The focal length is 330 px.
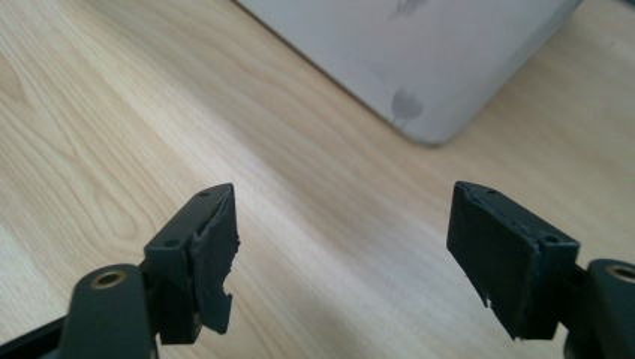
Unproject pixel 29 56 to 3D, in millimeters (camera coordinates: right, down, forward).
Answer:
(-168, -72, 188)

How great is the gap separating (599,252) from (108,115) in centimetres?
28.5

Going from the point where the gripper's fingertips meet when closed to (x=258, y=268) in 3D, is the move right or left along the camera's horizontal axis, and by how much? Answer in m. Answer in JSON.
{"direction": "left", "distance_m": 0.036}

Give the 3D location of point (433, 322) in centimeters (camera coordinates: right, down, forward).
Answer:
(5.4, 6.7, 15.1)

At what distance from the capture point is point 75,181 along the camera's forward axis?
0.16 meters

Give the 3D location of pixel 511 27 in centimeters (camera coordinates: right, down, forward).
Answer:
(7.7, -6.0, 12.8)

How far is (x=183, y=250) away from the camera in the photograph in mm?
65

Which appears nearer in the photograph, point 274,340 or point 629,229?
point 274,340

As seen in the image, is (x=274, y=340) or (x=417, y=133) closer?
(x=274, y=340)

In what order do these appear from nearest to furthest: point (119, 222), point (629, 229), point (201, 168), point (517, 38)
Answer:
point (517, 38), point (119, 222), point (201, 168), point (629, 229)

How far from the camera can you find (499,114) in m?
0.23

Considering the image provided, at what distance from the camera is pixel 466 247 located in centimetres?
8.9

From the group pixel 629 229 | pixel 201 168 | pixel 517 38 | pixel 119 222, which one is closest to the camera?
pixel 517 38

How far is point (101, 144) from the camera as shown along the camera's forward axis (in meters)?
0.17

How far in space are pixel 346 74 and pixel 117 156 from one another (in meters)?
0.14

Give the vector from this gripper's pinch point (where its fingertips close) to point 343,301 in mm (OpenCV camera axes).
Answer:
(3, 50, 37)

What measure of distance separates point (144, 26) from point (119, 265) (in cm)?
20.5

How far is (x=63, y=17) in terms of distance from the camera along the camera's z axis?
0.21 m

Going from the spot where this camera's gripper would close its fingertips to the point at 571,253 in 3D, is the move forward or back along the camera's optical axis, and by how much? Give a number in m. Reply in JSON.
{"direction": "back", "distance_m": 0.048}

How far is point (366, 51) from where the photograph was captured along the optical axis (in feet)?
0.59

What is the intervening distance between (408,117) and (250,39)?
4.78 inches

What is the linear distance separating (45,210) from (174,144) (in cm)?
6.4

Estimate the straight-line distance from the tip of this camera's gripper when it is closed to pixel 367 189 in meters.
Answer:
0.07

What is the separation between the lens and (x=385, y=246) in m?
0.17

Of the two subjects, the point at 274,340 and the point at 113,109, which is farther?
the point at 113,109

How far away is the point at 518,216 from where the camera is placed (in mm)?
75
